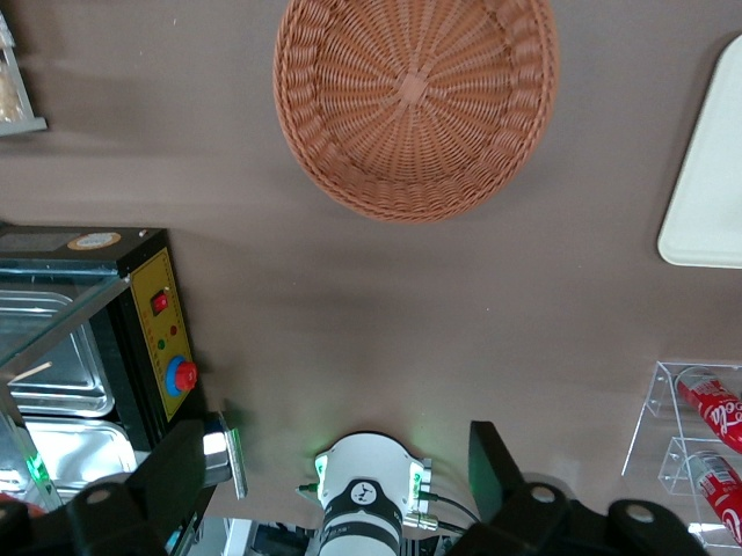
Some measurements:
**Which way should you move, and how far in each direction, so you point directly at the basket at (416, 104)?**
Slide 0.063 meters to the right and 0.197 meters up.

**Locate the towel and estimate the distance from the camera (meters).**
I don't see any towel in this image.

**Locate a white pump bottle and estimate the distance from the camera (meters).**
The camera can't see the white pump bottle from here.

